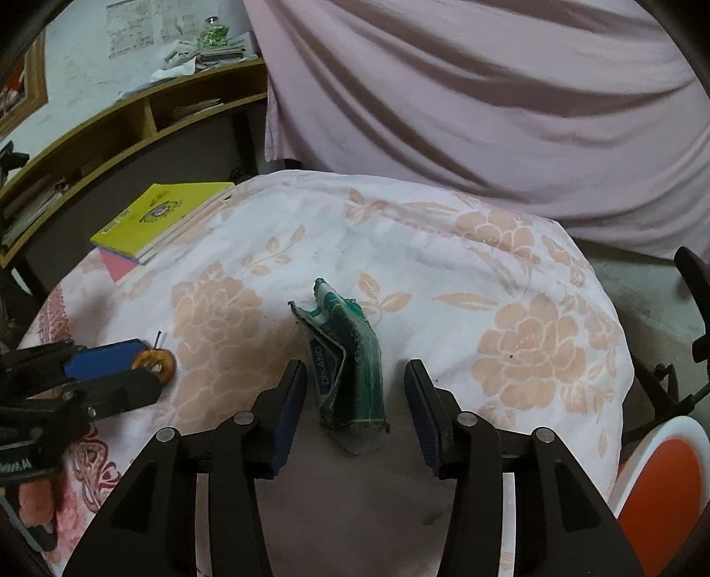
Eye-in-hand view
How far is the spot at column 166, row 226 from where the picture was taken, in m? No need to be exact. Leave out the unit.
0.22
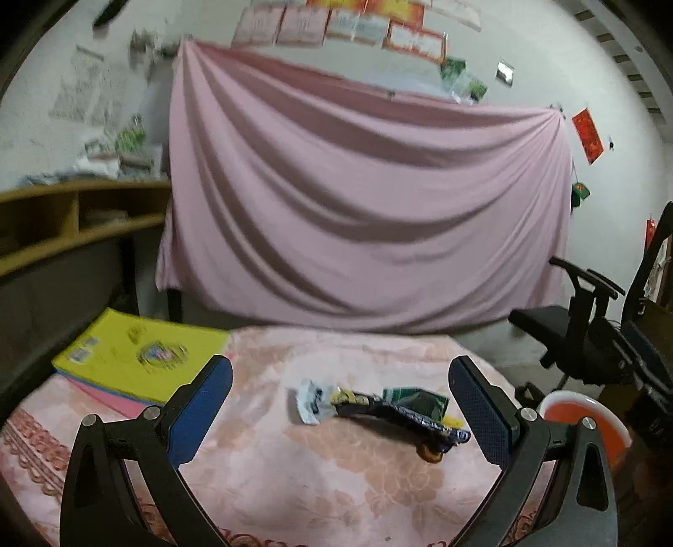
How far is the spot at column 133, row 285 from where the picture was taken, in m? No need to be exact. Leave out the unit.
0.96
